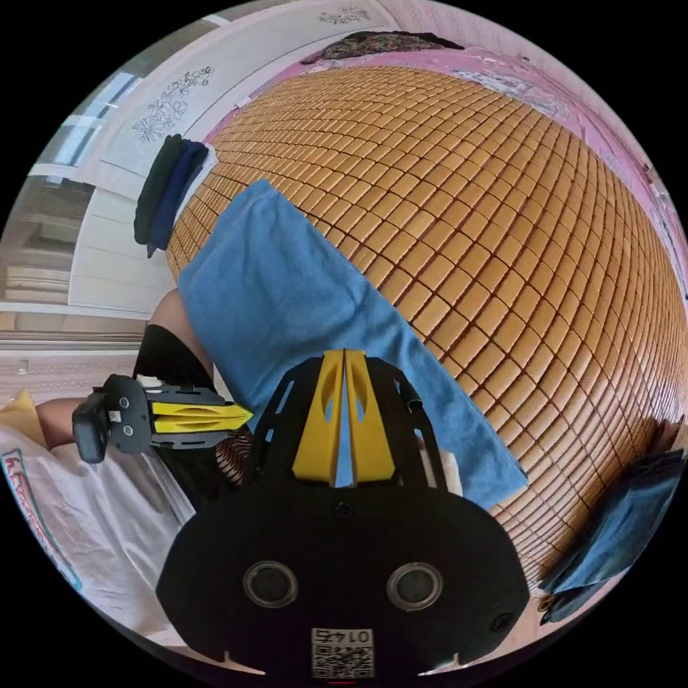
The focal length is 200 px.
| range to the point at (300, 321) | 0.233 metres |
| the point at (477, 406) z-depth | 0.180 metres |
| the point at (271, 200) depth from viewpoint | 0.235 metres |
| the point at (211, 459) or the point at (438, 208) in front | the point at (438, 208) |
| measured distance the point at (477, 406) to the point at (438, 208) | 0.235 metres |
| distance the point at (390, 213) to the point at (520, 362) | 0.230 metres |
